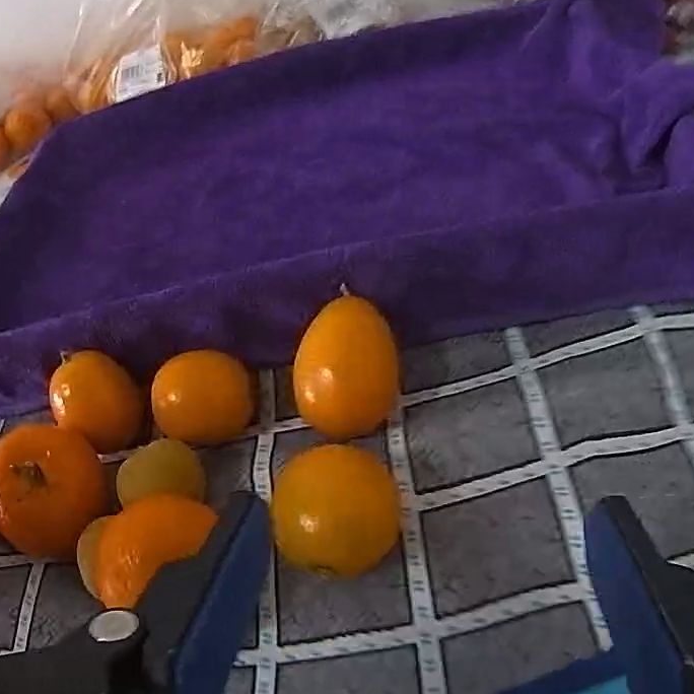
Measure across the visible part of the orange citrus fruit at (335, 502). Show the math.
Real size ≈ 3.4 cm
Opposite edges: (335, 444), (335, 575)
Size in pixels = 575 - 444 = 131 px
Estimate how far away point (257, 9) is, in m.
0.40
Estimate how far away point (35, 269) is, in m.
0.27
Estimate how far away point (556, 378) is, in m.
0.19
